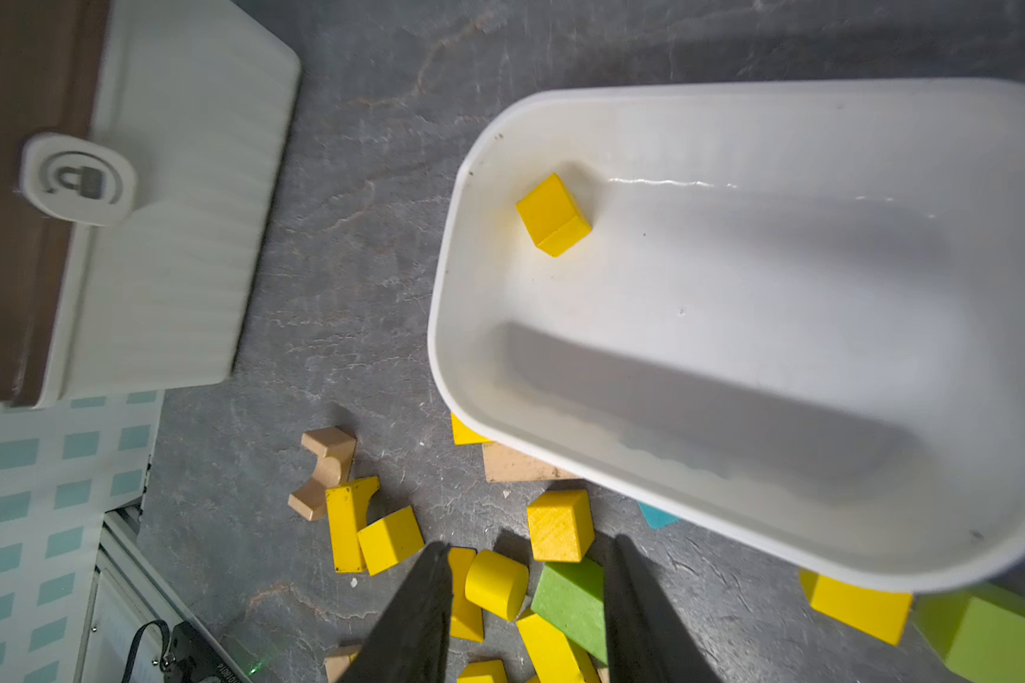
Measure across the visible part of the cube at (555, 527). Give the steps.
Real size ≈ 3.8 cm
Endpoints: (528, 530), (592, 524)
Apparent size = √((592 − 528)² + (530 − 524)²) = 64 px
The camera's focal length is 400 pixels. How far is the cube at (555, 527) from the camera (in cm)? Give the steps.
Depth = focal length × real size ÷ apparent size = 400 × 3.8 ÷ 64 = 23.8 cm
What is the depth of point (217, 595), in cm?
41.2
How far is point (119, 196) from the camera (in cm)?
28.2
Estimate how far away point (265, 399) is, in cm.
38.8
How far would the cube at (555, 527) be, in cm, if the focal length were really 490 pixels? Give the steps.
Depth = focal length × real size ÷ apparent size = 490 × 3.8 ÷ 64 = 29.1 cm
